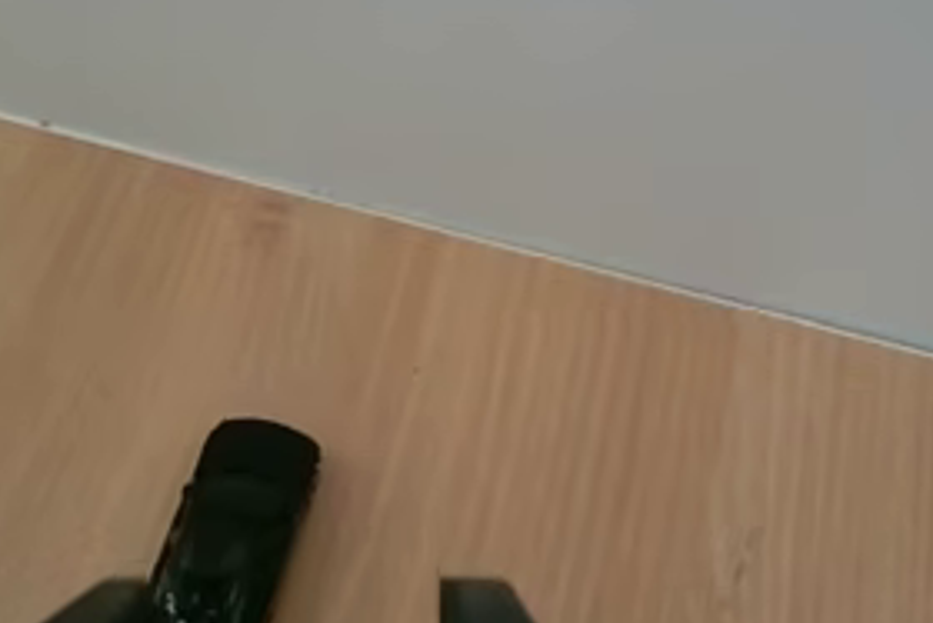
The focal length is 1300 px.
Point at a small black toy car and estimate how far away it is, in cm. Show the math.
Location: (244, 504)
Edges: (167, 538), (281, 576)
Apparent span = sqrt((281 - 167)**2 + (576 - 538)**2) = 120 px
Physical span ~ 2.7 cm
Depth = focal length * physical span / apparent span = 1300 * 2.7 / 120 = 29.3 cm
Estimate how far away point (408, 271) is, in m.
0.348
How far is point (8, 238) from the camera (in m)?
0.349
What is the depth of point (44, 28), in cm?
33.2
